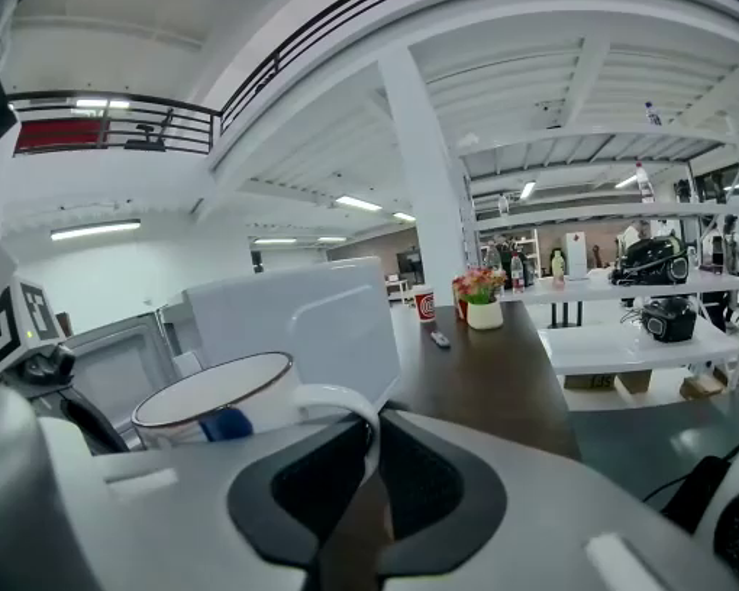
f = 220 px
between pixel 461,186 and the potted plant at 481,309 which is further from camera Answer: pixel 461,186
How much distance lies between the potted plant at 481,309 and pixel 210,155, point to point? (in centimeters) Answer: 300.8 cm
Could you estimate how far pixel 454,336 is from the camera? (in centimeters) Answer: 59.9 cm
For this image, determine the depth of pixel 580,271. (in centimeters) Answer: 379.8 cm
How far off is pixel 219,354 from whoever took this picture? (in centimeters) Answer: 13.5 cm
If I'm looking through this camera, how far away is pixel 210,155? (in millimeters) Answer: 1965 mm
